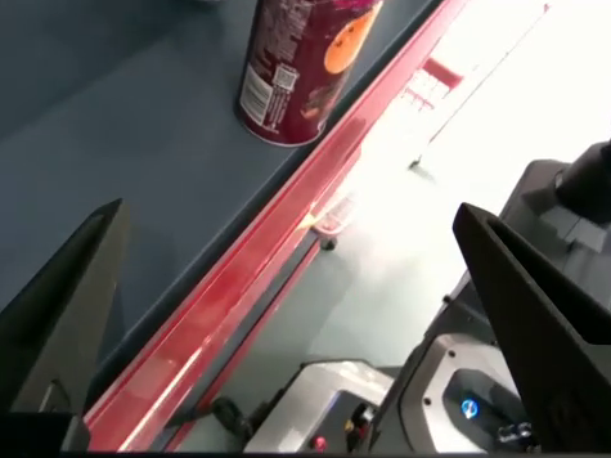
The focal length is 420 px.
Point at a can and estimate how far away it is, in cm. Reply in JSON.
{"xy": [310, 28], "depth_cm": 22.3}
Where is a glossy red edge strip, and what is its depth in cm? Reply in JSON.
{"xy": [130, 413], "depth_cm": 20.8}
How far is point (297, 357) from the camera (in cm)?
119.9
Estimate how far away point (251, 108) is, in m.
0.282
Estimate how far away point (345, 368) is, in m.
1.006
